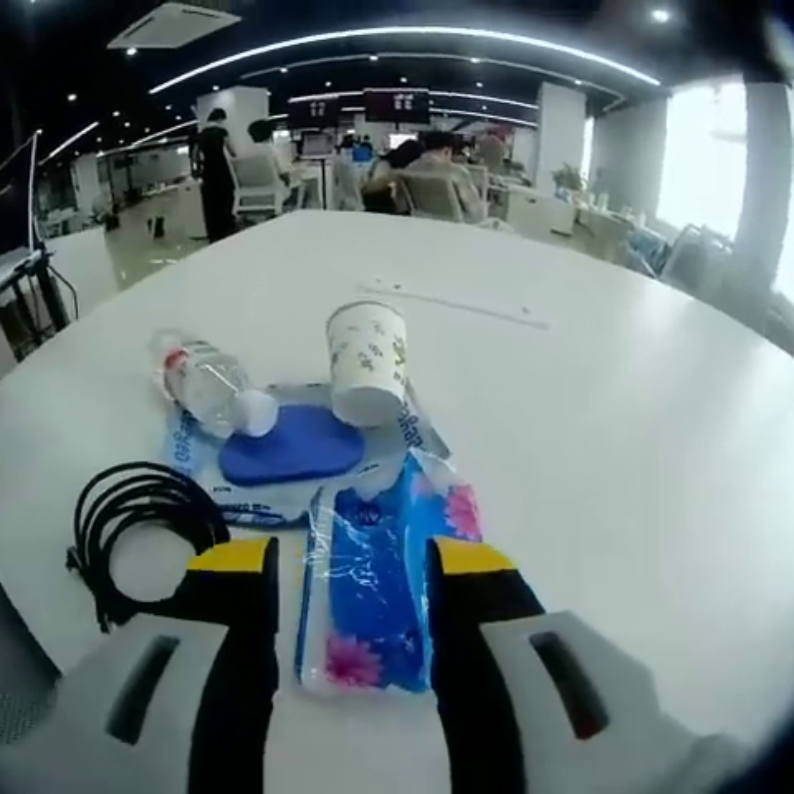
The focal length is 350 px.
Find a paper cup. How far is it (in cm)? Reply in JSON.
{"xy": [366, 330], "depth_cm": 26.5}
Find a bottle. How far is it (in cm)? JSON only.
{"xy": [207, 381], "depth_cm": 25.9}
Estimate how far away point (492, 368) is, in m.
0.354
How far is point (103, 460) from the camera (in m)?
0.252
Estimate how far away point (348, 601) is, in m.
0.164
